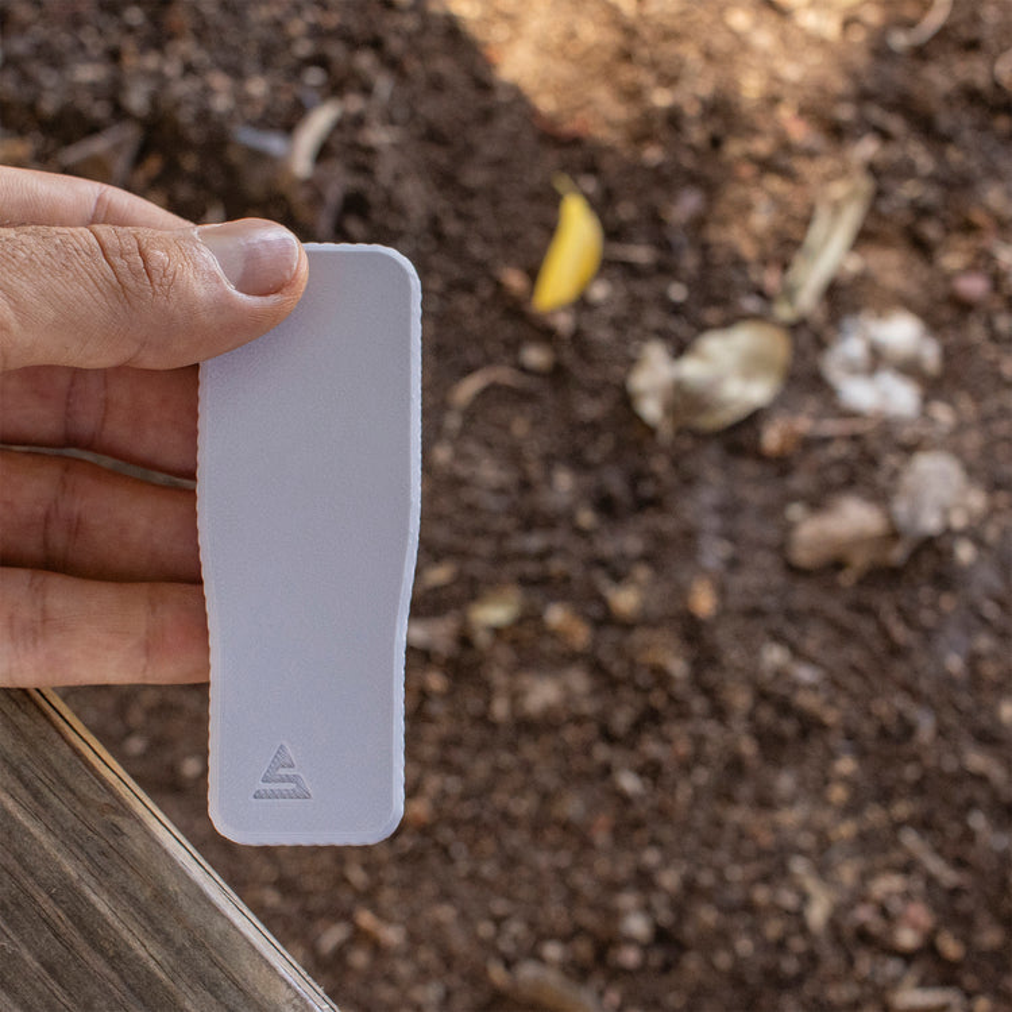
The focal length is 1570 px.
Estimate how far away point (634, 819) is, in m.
0.409
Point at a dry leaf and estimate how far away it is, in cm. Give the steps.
Position in the image: (825, 246)
Endpoints: (784, 323), (864, 173)
Size in pixels = sqrt((864 - 784)^2 + (323 - 173)^2) = 170 px
True size: about 4.8 cm
Depth = focal length * true size / size in pixels = 1570 * 4.8 / 170 = 44.3 cm
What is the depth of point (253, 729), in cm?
30.9
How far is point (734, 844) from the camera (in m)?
0.408
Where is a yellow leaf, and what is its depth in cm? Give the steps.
Position in the image: (570, 255)
Endpoints: (549, 312), (586, 199)
Size in pixels = sqrt((586 - 549)^2 + (312 - 199)^2) = 119 px
True size: about 3.3 cm
Depth = focal length * true size / size in pixels = 1570 * 3.3 / 119 = 43.5 cm
